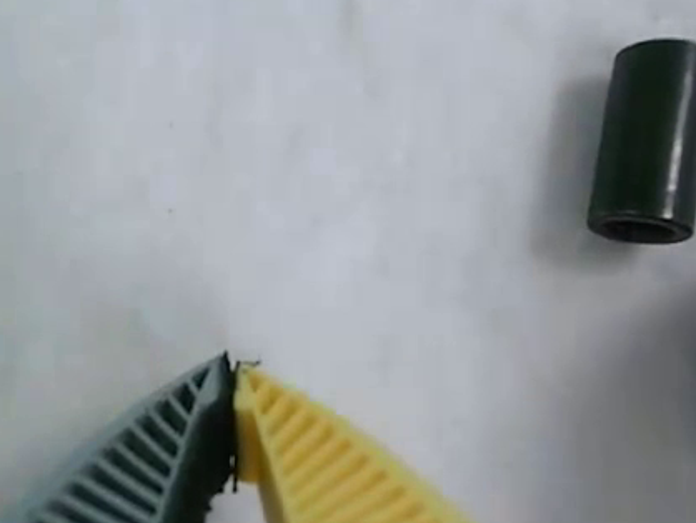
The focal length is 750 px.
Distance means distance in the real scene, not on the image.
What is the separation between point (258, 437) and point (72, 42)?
0.325ft

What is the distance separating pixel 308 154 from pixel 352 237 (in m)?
0.020

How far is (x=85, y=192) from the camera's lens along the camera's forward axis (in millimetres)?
153

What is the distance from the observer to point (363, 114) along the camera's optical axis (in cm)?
15.6

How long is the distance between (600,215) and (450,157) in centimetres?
3.1

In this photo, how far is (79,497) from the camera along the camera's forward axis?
0.302 ft

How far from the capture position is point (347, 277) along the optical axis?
0.150 metres

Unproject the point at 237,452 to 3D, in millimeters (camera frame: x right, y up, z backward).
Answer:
(-18, -30, -118)

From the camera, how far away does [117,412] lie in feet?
0.475

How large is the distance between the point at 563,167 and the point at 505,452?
5.7 centimetres

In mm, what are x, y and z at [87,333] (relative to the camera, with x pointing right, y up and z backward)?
(-52, -15, -147)

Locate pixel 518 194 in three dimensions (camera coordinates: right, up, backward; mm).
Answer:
(34, 13, -153)

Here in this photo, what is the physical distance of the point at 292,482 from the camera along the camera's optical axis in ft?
0.324

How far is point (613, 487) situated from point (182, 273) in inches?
3.60

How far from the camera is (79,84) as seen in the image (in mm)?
157

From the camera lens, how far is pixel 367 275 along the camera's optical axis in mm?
150

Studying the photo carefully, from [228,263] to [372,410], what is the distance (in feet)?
0.133

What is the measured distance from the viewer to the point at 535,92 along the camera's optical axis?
0.514 ft
